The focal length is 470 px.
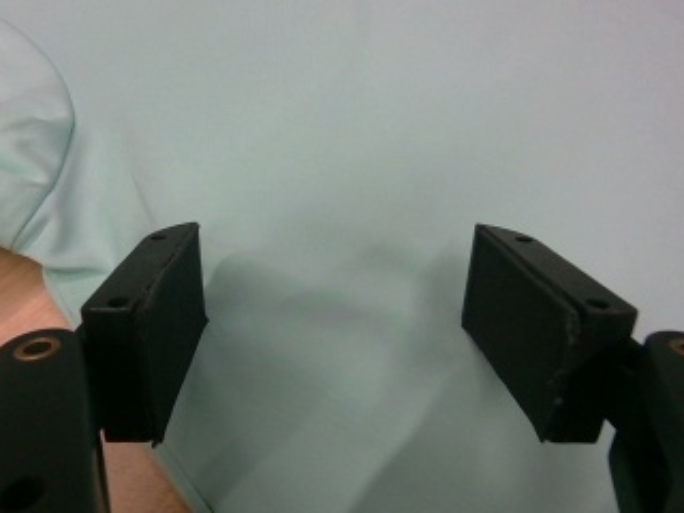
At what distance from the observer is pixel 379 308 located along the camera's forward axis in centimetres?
10.9

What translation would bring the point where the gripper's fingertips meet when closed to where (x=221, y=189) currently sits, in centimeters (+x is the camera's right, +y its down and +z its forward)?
(-3.1, -2.5, 0.6)

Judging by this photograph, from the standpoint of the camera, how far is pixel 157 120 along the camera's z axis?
129mm

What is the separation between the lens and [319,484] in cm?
9.0

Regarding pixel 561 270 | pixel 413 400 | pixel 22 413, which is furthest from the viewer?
pixel 413 400

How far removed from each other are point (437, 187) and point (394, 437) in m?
0.065

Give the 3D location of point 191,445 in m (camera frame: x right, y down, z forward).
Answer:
(-0.030, 0.038, 0.091)

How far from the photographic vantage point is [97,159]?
0.121 metres

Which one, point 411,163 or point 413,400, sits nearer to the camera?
point 413,400

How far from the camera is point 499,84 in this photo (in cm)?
14.8

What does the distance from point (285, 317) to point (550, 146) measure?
0.091 m

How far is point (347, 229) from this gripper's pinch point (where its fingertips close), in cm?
1.5

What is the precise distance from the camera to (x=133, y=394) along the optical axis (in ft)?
0.217

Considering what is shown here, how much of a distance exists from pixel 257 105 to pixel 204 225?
0.142ft

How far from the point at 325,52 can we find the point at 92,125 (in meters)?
0.075

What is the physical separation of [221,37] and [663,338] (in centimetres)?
14.2

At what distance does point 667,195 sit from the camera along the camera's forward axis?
0.132 m

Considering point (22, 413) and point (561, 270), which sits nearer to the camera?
point (22, 413)

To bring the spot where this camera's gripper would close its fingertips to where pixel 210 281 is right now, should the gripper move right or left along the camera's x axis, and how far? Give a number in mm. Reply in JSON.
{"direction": "left", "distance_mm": 30}

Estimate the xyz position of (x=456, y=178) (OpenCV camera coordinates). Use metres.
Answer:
(0.031, -0.021, 0.129)

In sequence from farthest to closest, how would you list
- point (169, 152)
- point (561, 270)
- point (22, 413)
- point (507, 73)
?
point (507, 73) > point (169, 152) > point (561, 270) > point (22, 413)

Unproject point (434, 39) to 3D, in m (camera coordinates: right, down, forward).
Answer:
(0.030, -0.071, 0.156)

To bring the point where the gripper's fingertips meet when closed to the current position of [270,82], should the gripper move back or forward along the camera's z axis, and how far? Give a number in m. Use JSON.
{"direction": "forward", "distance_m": 0.026}

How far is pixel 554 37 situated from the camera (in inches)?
6.33

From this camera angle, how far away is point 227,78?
0.140 m

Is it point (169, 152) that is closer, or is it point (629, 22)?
point (169, 152)

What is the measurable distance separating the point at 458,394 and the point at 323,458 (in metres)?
0.032
